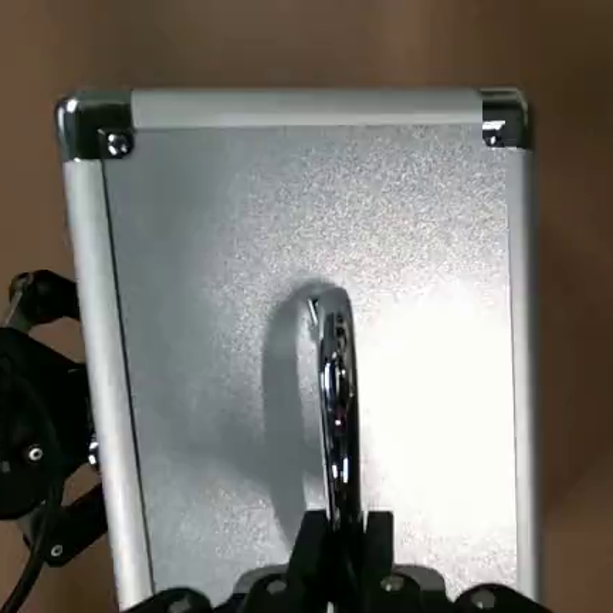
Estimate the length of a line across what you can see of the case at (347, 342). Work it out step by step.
Actual size ≈ 13.8 cm
Opposite edges: (86, 350), (533, 337)
Apparent size = √((533 − 86)² + (350 − 337)²) = 447 px
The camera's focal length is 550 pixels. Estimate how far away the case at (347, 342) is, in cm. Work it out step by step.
Distance from the camera = focal length × actual size ÷ apparent size = 550 × 13.8 ÷ 447 = 17.0 cm
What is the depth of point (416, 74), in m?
0.342
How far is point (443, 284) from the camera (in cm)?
17.2
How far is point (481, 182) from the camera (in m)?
0.164
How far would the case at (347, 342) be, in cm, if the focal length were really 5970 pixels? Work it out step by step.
Distance from the camera = focal length × actual size ÷ apparent size = 5970 × 13.8 ÷ 447 = 184.3 cm
